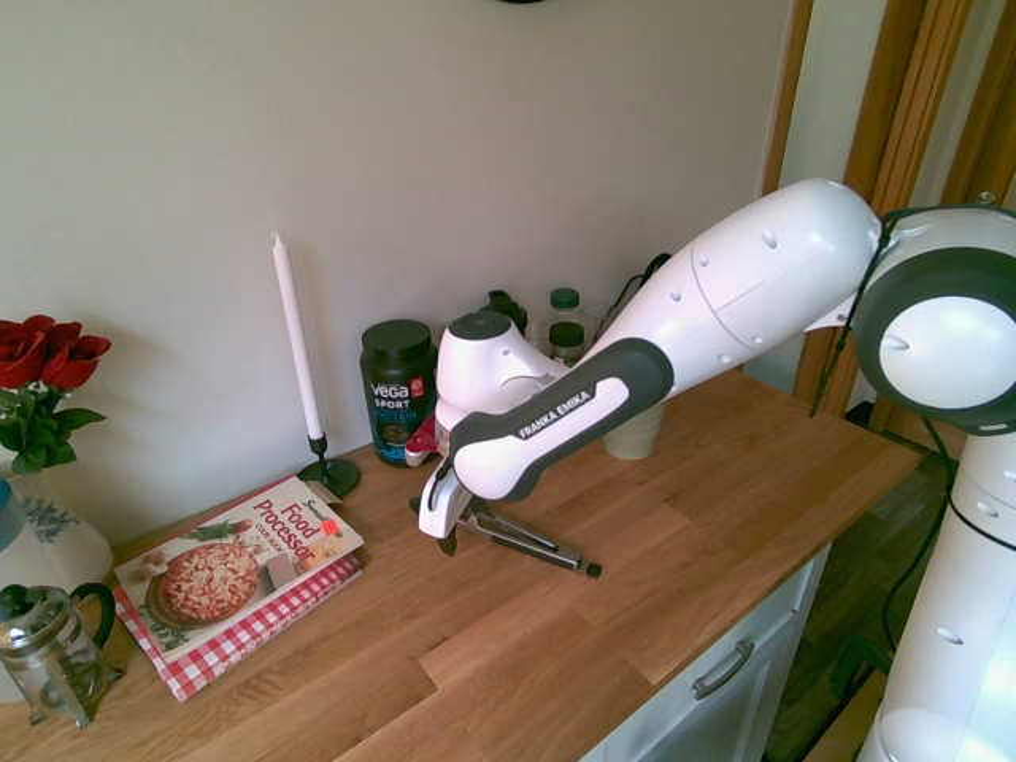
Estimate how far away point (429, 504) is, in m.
0.725
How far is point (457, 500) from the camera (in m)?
0.769
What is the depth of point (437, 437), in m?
0.766
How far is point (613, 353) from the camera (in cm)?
51.4
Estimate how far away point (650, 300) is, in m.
0.518
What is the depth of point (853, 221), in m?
0.430
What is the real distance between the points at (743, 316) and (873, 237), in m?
0.098
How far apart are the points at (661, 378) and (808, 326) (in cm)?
11.6
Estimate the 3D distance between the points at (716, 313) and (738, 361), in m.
0.051
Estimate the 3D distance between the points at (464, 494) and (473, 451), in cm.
19.6
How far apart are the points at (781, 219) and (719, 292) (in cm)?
6.5
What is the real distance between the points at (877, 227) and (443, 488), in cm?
49.9
